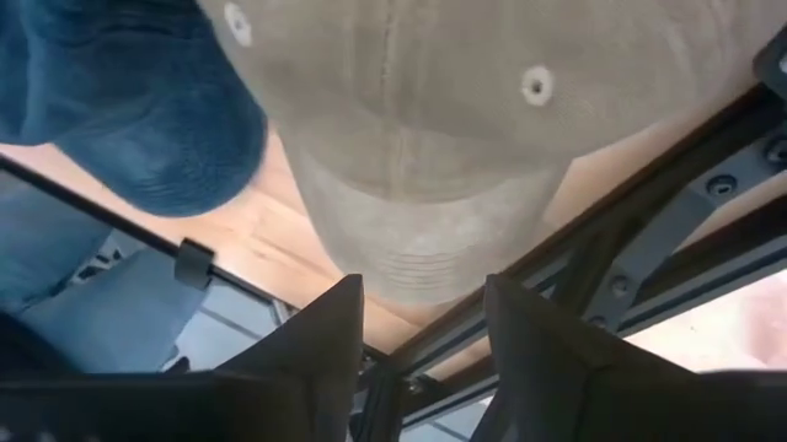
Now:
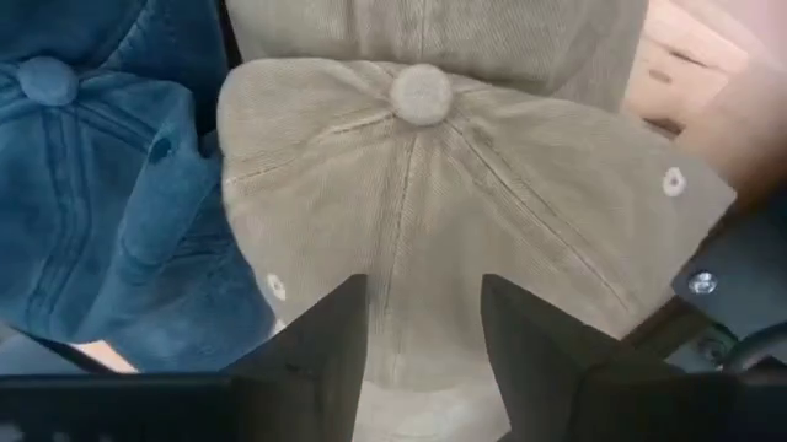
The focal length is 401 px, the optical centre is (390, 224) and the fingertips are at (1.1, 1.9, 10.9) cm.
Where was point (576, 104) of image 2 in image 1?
out of view
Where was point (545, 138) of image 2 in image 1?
out of view
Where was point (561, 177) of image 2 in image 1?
out of view
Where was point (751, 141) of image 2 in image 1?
out of view
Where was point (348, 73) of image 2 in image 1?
out of view
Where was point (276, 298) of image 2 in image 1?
[238, 43]
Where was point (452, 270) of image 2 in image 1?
out of view
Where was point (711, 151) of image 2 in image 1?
out of view
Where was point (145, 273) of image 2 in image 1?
[73, 27]
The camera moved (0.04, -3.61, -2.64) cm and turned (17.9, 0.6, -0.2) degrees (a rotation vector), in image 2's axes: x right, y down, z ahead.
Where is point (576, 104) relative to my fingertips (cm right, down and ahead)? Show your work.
Same point in image 1: out of view, so can't triangulate
Depth ≈ 10.6 cm
Right of the camera = (x − centre x) × depth / focal length = (576 − 390) × 10.6 / 401 = 4.9 cm
Down from the camera = (y − centre y) × depth / focal length = (104 − 224) × 10.6 / 401 = -3.2 cm
From the fingertips = (right, down, depth) − fingertips = (4.9, -3.2, 10.6) − (1.1, 1.9, 10.9) = (3.8, -5.1, -0.3) cm
Would the fingertips close on that exact spot? no
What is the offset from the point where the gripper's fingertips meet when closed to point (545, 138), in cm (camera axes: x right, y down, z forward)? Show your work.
Same point in image 1: out of view, so can't triangulate
Depth ≈ 10.7 cm
Right of the camera = (x − centre x) × depth / focal length = (545 − 390) × 10.7 / 401 = 4.1 cm
Down from the camera = (y − centre y) × depth / focal length = (138 − 224) × 10.7 / 401 = -2.3 cm
From the fingertips = (right, down, depth) − fingertips = (4.1, -2.3, 10.7) − (1.1, 1.9, 10.9) = (3.0, -4.2, -0.2) cm
Would the fingertips close on that exact spot? no
